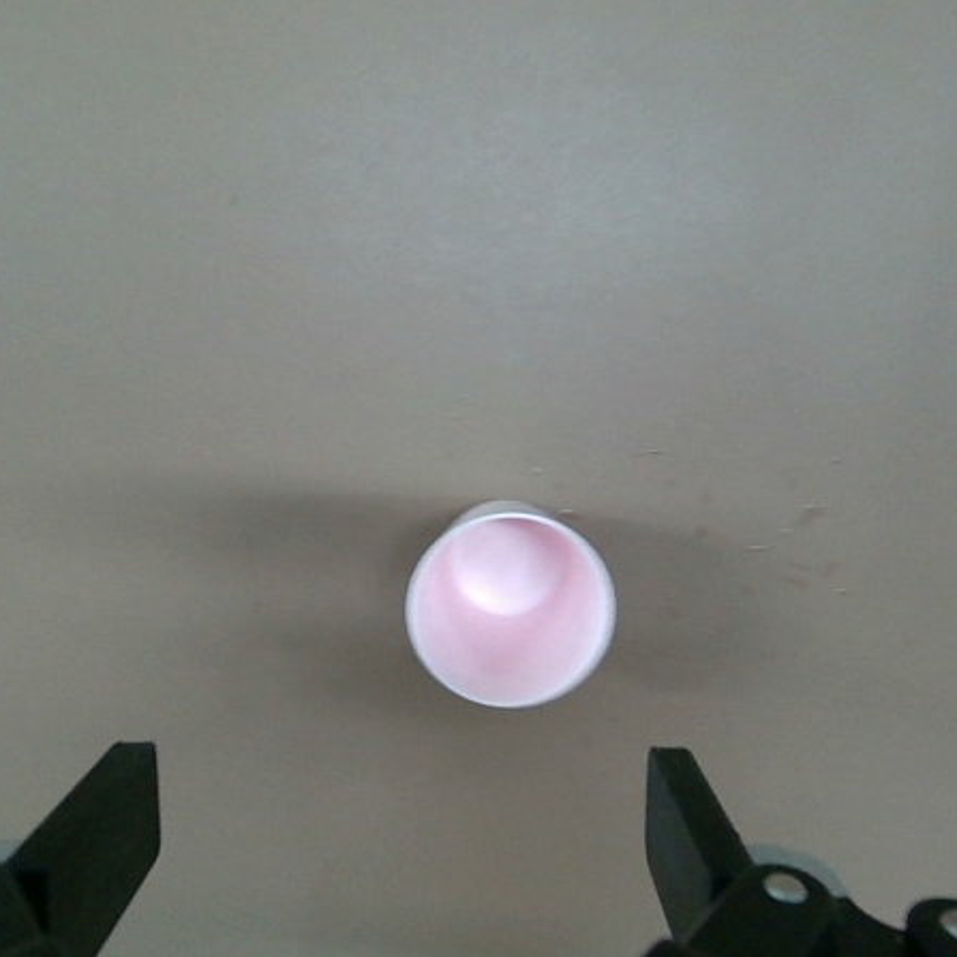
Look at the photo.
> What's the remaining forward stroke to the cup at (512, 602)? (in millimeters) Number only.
225
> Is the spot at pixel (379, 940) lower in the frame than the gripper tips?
yes
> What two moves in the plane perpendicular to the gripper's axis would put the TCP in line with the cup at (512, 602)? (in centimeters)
right: 3.5, down: 2.8
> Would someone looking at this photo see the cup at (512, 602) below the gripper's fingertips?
no
